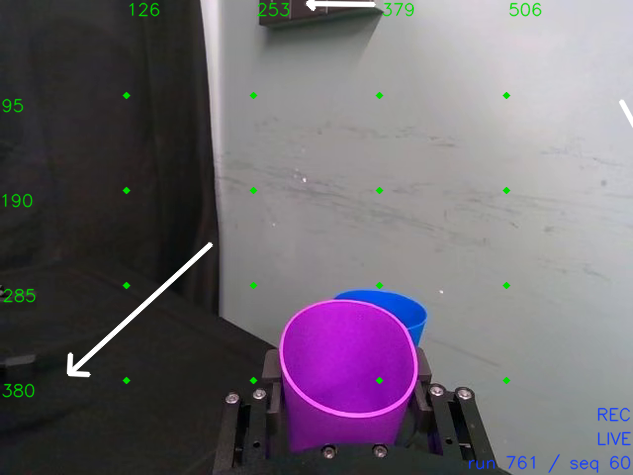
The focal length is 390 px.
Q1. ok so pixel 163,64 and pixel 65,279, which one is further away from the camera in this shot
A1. It would be pixel 163,64.

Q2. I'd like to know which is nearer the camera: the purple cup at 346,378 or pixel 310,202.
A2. The purple cup at 346,378 is closest.

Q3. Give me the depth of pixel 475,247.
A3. About 23.7 in.

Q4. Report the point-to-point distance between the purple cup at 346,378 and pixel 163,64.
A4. Close to 33.6 in.

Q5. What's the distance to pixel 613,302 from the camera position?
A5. Somewhere near 19.5 in.

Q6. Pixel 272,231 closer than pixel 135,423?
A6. No.

